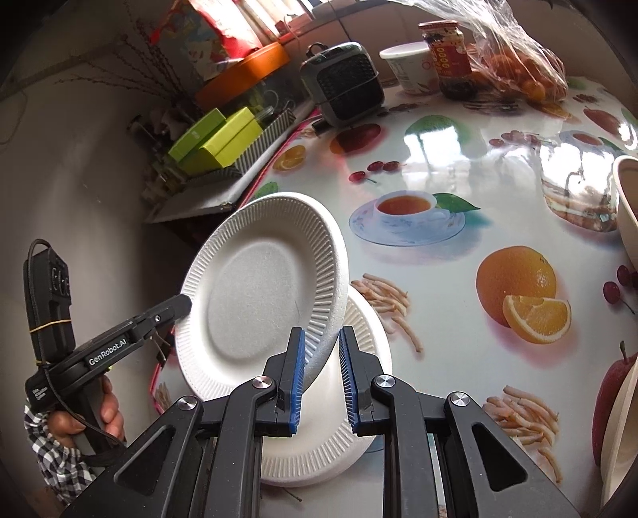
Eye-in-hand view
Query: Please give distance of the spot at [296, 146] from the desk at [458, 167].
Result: 29.3 cm
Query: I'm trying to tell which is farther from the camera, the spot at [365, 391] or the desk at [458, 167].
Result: the desk at [458, 167]
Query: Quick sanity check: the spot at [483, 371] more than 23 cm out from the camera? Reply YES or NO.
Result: NO
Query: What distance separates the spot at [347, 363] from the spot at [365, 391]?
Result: 1.8 cm
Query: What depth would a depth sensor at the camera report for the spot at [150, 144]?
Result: 79.1 cm
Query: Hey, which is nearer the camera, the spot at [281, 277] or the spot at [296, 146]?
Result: the spot at [281, 277]
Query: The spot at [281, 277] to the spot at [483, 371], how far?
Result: 14.8 cm
